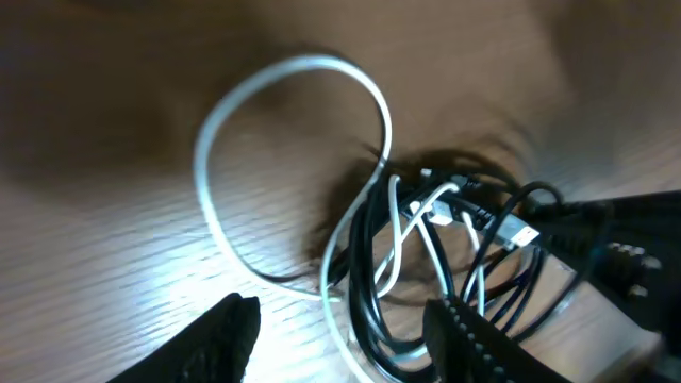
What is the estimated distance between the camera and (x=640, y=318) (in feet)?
0.58

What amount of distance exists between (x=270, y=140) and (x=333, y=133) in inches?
1.13

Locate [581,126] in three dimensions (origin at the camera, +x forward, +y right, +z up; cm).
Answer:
(23.1, 16.1, 4.5)

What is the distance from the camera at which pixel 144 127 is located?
0.406 feet

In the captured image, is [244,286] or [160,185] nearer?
[160,185]

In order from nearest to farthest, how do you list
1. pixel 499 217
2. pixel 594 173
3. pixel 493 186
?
pixel 499 217
pixel 493 186
pixel 594 173

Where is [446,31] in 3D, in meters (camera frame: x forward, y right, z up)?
(0.170, 0.051, 0.079)

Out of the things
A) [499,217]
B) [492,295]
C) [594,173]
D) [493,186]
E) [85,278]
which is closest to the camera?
[85,278]

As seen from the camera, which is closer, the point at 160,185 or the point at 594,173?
the point at 160,185

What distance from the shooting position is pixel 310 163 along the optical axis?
0.15 metres

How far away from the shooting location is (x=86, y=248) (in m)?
0.12

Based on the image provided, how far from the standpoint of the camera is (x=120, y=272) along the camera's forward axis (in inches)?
5.15

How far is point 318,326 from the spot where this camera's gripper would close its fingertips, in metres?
0.09

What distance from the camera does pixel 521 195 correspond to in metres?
0.19

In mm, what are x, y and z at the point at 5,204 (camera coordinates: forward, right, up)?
(112, -110, -4)

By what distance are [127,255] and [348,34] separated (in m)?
0.13

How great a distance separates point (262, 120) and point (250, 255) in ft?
0.19

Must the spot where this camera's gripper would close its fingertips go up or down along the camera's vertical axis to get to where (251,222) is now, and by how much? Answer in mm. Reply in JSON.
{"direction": "up", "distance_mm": 21}

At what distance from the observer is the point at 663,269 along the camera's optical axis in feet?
0.54

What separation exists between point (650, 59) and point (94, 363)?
377 mm

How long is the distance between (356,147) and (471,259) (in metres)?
0.11

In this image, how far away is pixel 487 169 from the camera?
0.661ft

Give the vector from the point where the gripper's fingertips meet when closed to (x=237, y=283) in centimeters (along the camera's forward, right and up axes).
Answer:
(5.7, -4.5, -0.6)

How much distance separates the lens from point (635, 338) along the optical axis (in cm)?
33.7

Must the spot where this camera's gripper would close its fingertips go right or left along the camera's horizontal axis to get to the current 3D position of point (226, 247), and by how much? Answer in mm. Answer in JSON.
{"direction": "left", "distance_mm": 48}

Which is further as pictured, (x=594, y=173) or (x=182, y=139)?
(x=594, y=173)

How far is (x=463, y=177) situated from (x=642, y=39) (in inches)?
7.23
